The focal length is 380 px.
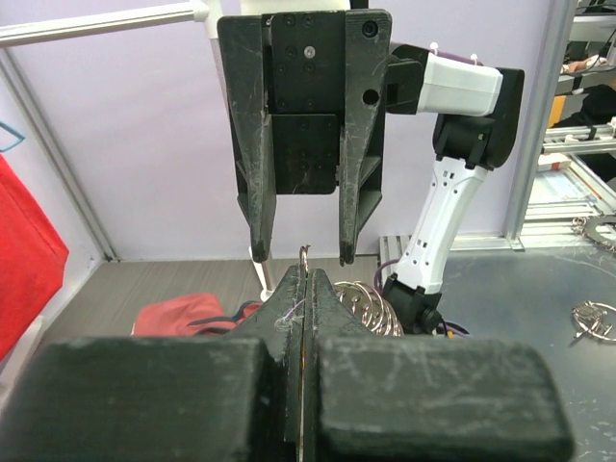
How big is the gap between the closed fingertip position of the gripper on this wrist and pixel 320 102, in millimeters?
105

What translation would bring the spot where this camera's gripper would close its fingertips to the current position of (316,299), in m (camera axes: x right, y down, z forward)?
(0.004, 0.002, -0.043)

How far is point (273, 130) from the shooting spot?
21.4cm

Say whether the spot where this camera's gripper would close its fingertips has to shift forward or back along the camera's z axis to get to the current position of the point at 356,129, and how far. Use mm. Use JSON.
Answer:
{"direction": "forward", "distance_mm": 29}

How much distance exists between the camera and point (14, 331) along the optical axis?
1.886ft

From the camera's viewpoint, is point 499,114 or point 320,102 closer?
point 320,102

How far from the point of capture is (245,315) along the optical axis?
716 mm

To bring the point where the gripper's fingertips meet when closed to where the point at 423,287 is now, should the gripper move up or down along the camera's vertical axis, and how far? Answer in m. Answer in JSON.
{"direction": "down", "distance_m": 0.061}

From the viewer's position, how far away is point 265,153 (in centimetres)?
18.0

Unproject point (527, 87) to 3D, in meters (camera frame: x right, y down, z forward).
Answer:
(0.400, -0.265, 0.679)

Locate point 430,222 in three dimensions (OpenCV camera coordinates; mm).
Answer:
(175, -14, 538)

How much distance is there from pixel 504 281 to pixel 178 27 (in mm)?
787

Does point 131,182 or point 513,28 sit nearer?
point 513,28

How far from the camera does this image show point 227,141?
0.800m

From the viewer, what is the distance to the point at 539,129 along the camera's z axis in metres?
0.705

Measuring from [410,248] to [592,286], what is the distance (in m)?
0.417

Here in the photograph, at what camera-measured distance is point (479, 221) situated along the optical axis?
2.773 feet

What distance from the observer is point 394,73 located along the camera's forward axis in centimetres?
29.6

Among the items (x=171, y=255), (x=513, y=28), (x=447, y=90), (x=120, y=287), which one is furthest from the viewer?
(x=171, y=255)

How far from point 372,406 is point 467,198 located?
53.9cm

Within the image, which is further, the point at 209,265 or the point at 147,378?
the point at 209,265

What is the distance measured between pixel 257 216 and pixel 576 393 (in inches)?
24.12

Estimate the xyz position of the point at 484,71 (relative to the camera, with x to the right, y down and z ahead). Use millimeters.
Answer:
(198, -181, 419)

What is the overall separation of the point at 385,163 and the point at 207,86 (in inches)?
15.54

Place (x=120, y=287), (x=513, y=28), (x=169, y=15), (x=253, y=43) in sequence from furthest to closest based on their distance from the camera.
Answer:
(x=120, y=287), (x=513, y=28), (x=169, y=15), (x=253, y=43)

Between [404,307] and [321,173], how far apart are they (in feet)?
1.260

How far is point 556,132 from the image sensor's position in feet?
3.824
